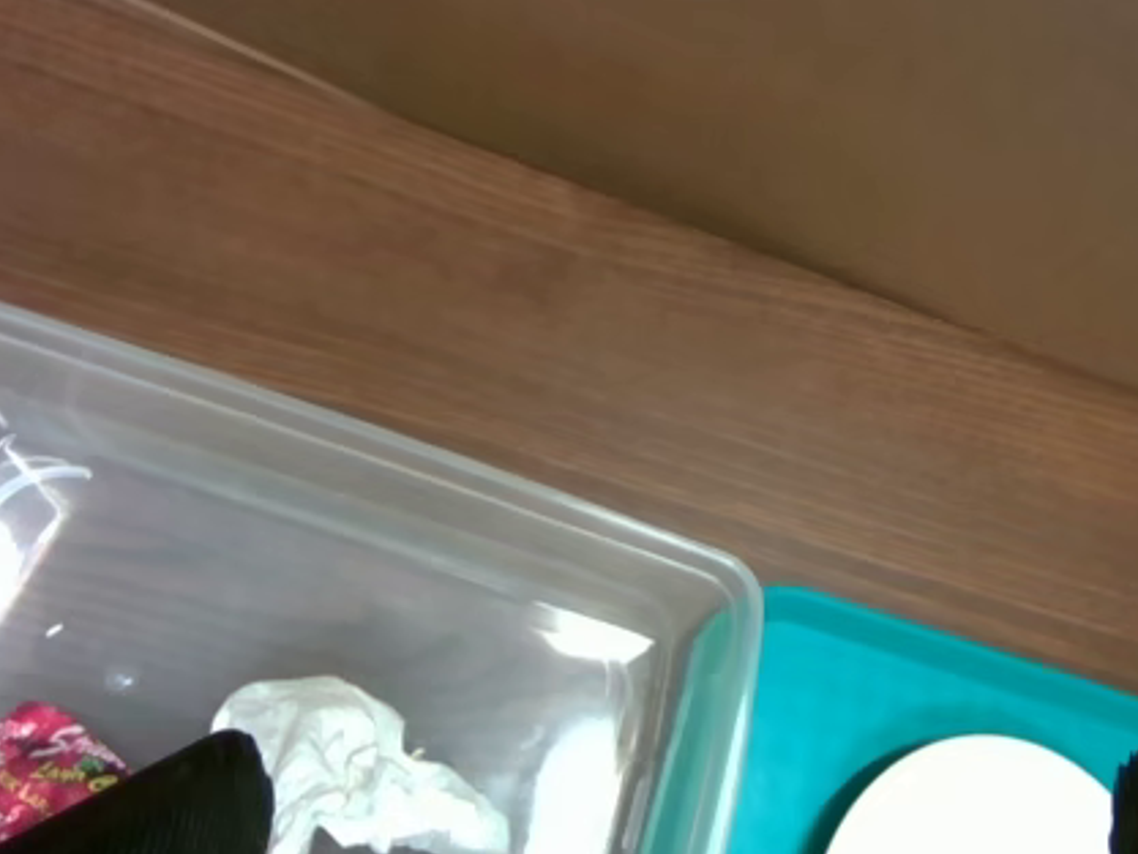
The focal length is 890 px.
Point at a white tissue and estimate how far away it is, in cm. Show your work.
Location: (386, 798)
Edge pixels: (347, 683), (371, 848)
Span in pixels = sqrt((371 - 347)^2 + (848 - 683)^2) = 167 px
Actual span ≈ 5.9 cm
Depth = focal length * actual span / span in pixels = 890 * 5.9 / 167 = 31.4 cm
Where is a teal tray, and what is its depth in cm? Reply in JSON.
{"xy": [877, 686], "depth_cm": 43.1}
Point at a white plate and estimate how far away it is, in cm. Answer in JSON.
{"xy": [970, 852], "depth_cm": 41.2}
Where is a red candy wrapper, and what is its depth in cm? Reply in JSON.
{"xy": [42, 765], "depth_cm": 30.4}
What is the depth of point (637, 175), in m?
0.485
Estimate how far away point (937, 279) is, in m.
0.501
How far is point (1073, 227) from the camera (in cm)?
44.2
